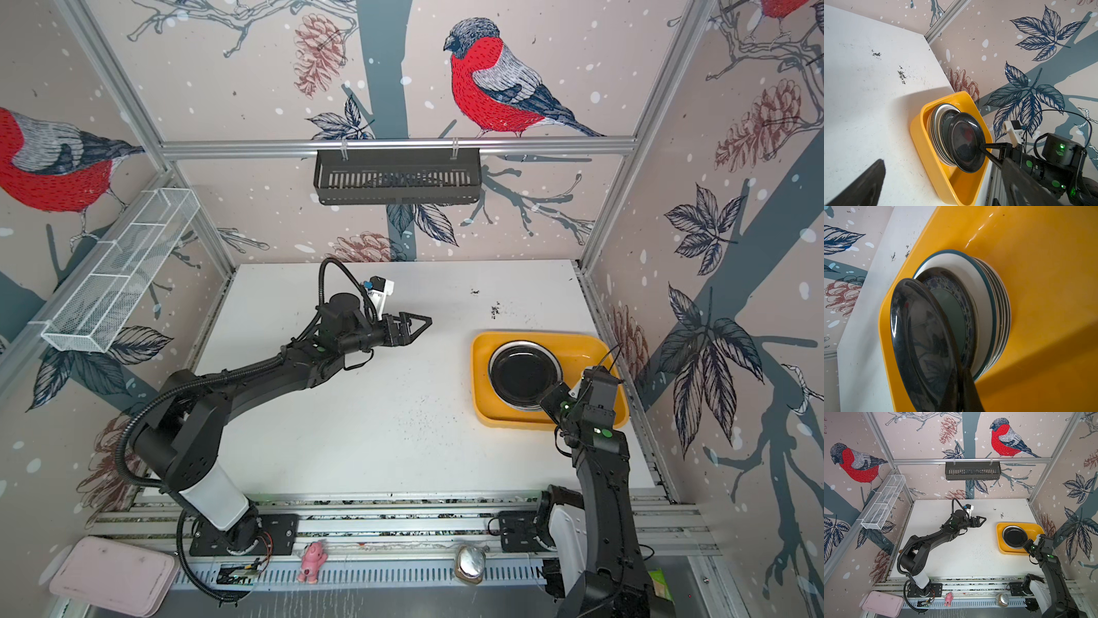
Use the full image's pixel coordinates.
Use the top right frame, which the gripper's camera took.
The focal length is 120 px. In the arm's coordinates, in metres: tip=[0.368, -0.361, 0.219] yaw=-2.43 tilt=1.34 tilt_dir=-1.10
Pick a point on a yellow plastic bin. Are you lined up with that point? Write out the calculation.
Yellow plastic bin: at (939, 177)
Spot straight below the gripper: (850, 197)
Error right in the picture ≈ 0.146 m
Error up in the picture ≈ 0.039 m
Picture right, in the arm's axes = (cos(yaw), sin(yaw)) = (cos(-2.43), sin(-2.43)) = (-0.757, -0.653)
Picture up, in the arm's axes = (-sin(yaw), cos(yaw)) = (0.653, -0.757)
Move = error right * picture right + error up * picture up = 0.146 * (-0.757, -0.653) + 0.039 * (0.653, -0.757) = (-0.085, -0.125) m
New position = tip + move = (0.368, -0.361) + (-0.085, -0.125) = (0.283, -0.486) m
Length of the move = sqrt((-0.085)^2 + (-0.125)^2) = 0.151 m
Lined up (within 0.02 m)? 0.151 >= 0.02, so no
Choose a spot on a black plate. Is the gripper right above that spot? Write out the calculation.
Black plate: at (965, 140)
Spot straight below the gripper: (850, 197)
Error right in the picture ≈ 0.226 m
Error up in the picture ≈ 0.133 m
Picture right, in the arm's axes = (cos(yaw), sin(yaw)) = (cos(-2.43), sin(-2.43)) = (-0.757, -0.653)
Picture up, in the arm's axes = (-sin(yaw), cos(yaw)) = (0.653, -0.757)
Move = error right * picture right + error up * picture up = 0.226 * (-0.757, -0.653) + 0.133 * (0.653, -0.757) = (-0.084, -0.248) m
New position = tip + move = (0.368, -0.361) + (-0.084, -0.248) = (0.284, -0.609) m
Length of the move = sqrt((-0.084)^2 + (-0.248)^2) = 0.262 m
Lined up (within 0.02 m)? 0.262 >= 0.02, so no
